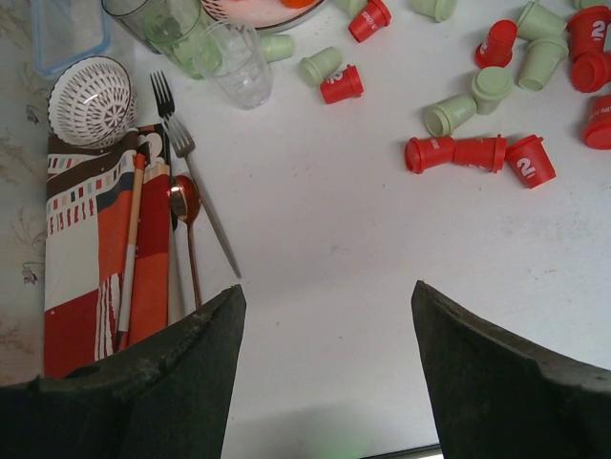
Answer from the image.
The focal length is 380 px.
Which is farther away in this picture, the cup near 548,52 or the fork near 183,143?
fork
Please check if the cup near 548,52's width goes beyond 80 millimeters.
No
